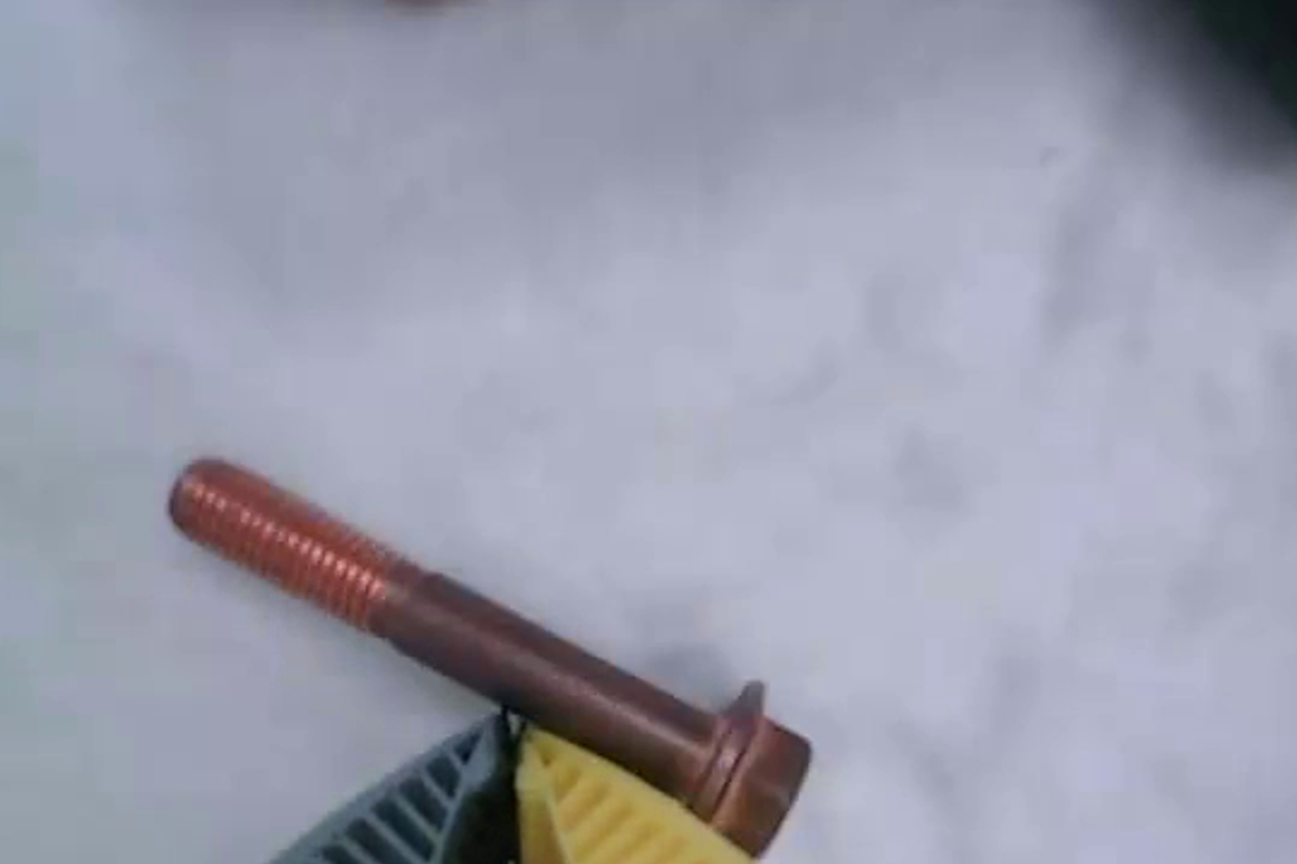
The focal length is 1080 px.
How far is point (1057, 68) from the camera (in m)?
0.133
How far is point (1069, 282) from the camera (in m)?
0.136
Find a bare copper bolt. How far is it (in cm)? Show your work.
Pixel: (494, 660)
Edge pixels: (204, 458), (797, 793)
Size in the image = sqrt((797 - 204)^2 + (793 - 458)^2) = 681 px
Physical size: about 8.5 cm
Depth = focal length * physical size / size in the image = 1080 * 8.5 / 681 = 13.5 cm
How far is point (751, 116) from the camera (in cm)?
13.4
